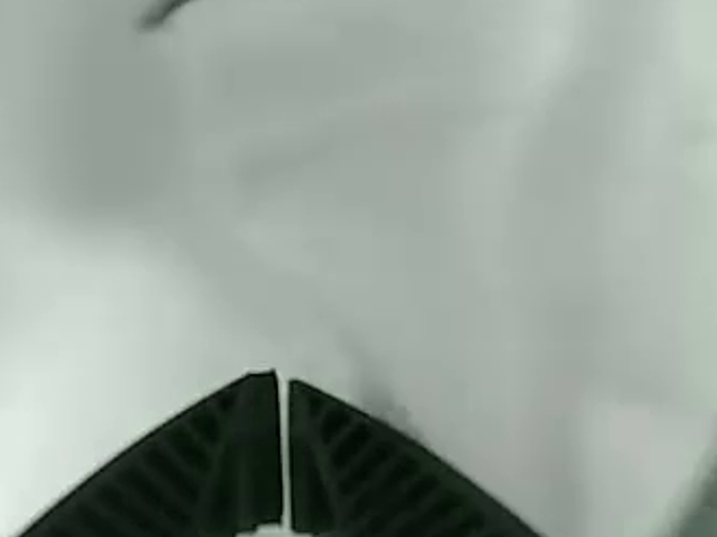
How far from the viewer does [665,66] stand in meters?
0.14

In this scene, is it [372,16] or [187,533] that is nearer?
[187,533]

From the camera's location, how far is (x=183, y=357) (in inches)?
5.94

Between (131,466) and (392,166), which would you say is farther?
(392,166)

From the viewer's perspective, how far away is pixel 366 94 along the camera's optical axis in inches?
5.22

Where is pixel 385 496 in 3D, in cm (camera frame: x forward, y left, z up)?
(10.9, -0.3, -2.5)

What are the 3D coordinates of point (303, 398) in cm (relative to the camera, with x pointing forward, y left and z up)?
(12.7, 0.7, -1.7)

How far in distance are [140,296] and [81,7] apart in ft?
0.14

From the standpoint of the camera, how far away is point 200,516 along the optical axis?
105mm

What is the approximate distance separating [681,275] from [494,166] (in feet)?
0.11

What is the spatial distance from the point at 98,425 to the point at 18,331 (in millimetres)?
20

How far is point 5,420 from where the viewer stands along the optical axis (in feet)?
0.51

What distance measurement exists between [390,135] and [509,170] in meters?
0.02

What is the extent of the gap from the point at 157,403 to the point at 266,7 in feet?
0.21

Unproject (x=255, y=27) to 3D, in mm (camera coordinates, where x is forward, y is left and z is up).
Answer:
(136, 14, 34)

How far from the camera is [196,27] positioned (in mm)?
136

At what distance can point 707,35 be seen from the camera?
13.6cm

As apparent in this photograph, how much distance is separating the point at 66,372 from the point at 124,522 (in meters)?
0.06

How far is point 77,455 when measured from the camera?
0.16 meters

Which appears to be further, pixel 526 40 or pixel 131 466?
pixel 526 40

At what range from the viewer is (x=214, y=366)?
14.9 centimetres
